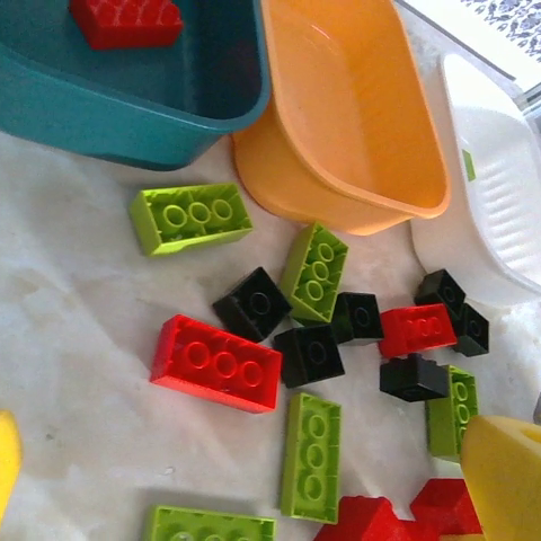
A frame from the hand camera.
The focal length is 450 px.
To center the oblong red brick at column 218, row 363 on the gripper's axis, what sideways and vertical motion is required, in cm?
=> left 1.1 / down 6.7
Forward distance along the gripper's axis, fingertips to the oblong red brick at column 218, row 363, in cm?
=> 11.3
